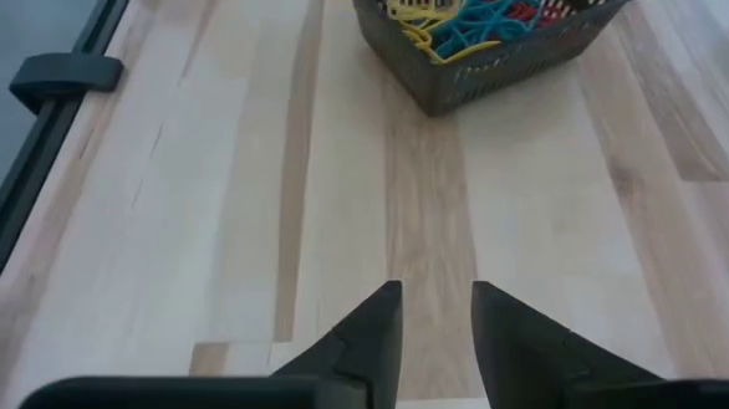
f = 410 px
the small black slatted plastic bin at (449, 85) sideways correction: right 17 mm
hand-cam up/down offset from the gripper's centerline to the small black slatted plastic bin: up 51 mm
